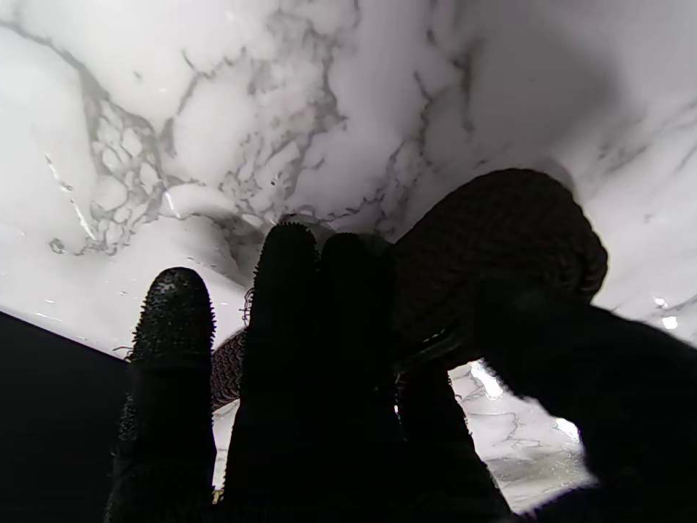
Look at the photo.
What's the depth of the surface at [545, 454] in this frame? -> 341 mm
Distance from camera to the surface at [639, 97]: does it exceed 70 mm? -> yep
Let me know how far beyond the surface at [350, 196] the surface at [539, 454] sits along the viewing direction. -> 213 mm
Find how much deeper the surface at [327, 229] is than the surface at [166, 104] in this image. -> 33 mm
